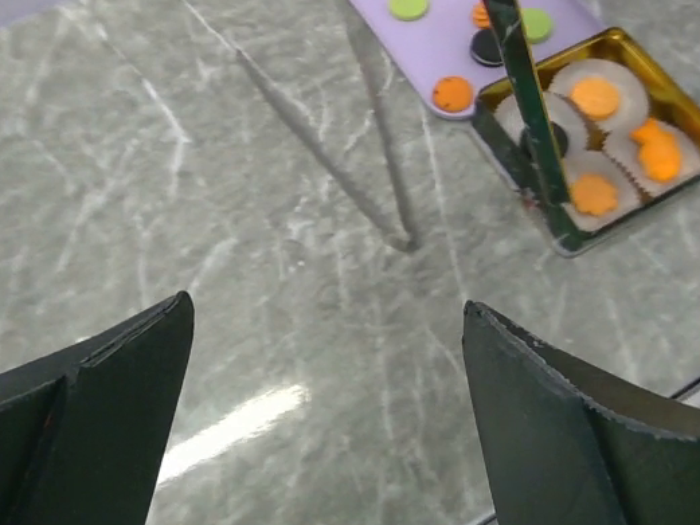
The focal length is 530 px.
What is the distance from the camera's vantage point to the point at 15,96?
571 mm

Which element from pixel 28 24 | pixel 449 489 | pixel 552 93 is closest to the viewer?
pixel 449 489

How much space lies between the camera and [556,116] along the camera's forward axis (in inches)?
20.23

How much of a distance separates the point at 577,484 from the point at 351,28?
0.590m

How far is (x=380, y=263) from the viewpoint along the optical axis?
48.4 cm

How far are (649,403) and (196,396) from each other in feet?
1.373

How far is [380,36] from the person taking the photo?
0.575 meters

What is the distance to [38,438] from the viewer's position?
0.077 metres

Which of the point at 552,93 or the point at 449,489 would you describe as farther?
the point at 552,93

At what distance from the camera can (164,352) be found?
0.419 feet

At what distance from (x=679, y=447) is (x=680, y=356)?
0.465 metres

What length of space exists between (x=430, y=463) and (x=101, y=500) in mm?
363

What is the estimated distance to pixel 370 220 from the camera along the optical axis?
50.0 centimetres

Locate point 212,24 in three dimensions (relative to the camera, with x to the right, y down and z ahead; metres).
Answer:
(-0.158, -0.275, 0.595)

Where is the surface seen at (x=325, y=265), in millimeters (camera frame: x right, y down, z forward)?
(-22, 2, 486)

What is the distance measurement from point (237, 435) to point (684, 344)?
385mm

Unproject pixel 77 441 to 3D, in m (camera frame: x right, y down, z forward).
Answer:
(-0.046, 0.030, 0.088)

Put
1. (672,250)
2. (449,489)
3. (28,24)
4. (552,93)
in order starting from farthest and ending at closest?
(28,24), (552,93), (672,250), (449,489)

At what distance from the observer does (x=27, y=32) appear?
60.3 cm

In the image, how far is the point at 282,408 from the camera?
17.41 inches

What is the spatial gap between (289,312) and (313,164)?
0.502ft

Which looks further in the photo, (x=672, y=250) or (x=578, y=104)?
(x=578, y=104)

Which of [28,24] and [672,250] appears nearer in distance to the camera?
[672,250]
